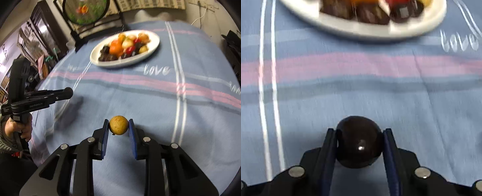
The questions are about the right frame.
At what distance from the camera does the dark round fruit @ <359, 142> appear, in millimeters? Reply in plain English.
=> The range from the camera to the dark round fruit @ <359, 142> is 114 mm.
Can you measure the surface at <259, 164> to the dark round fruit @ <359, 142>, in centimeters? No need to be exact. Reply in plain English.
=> The straight-line distance between the surface at <259, 164> and the dark round fruit @ <359, 142> is 10 cm.
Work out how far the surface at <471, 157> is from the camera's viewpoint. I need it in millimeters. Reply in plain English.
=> The camera sees the surface at <471, 157> at a depth of 191 mm.
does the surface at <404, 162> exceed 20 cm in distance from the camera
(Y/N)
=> N
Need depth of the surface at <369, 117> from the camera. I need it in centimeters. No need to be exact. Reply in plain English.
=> Looking through the camera, the surface at <369, 117> is about 19 cm away.
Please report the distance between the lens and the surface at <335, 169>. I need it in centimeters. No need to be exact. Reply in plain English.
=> Looking through the camera, the surface at <335, 169> is about 16 cm away.
